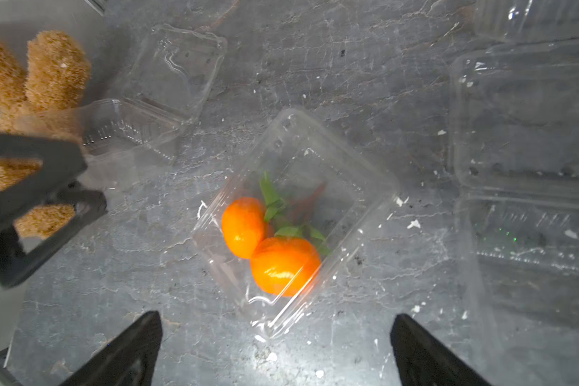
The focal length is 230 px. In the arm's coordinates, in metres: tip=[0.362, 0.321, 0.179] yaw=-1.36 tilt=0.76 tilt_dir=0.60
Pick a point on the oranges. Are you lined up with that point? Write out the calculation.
Oranges: pixel (284, 264)
Where the gripper would land if lowered straight down: (333, 278)
Gap right in the picture ≈ -0.030 m
Gap up in the picture ≈ 0.016 m
Picture right, in the arm's axes = (cos(yaw), sin(yaw)) = (cos(-1.36), sin(-1.36)) = (0.209, -0.978)
Picture up, in the arm's axes = (-sin(yaw), cos(yaw)) = (0.978, 0.209)
Move = gap right × picture right + gap up × picture up = -0.030 × (0.209, -0.978) + 0.016 × (0.978, 0.209) = (0.009, 0.033) m
Target = tip + move = (0.362, 0.321) + (0.009, 0.033) = (0.371, 0.354) m
Length of the move = √(0.009² + 0.033²) = 0.034 m
Lined up (within 0.02 m)? 0.034 ≥ 0.02, so no
